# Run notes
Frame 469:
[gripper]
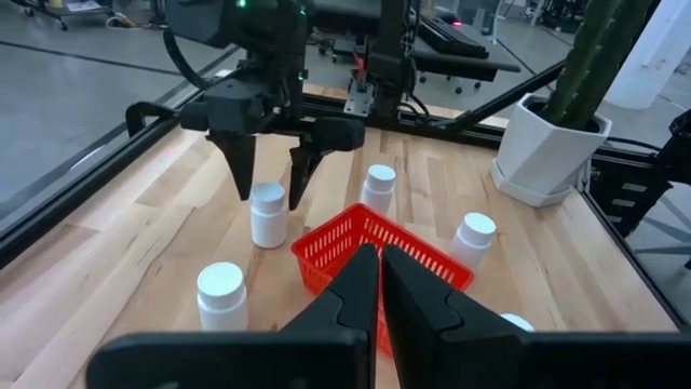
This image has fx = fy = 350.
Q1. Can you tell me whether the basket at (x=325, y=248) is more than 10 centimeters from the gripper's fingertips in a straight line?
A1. yes

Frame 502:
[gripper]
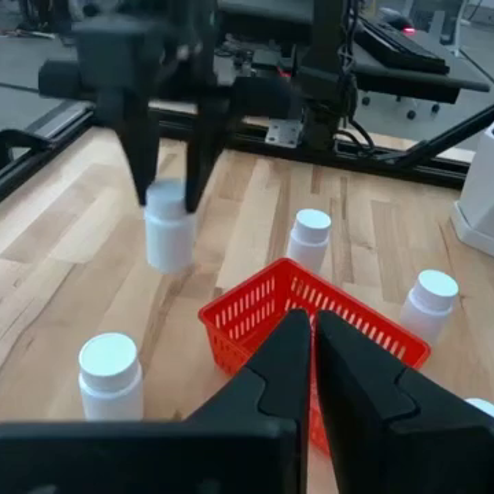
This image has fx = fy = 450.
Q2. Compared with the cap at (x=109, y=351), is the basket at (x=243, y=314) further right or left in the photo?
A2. right

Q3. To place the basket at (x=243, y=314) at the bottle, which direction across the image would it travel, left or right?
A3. left

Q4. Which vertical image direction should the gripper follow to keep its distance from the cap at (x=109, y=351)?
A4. up

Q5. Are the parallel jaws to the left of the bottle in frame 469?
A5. no

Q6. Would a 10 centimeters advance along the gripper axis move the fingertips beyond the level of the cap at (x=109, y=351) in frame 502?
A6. no

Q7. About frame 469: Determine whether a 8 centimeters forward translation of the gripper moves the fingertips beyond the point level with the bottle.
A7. no

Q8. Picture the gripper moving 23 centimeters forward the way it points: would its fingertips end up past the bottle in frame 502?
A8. yes

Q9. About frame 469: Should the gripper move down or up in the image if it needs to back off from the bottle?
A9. up

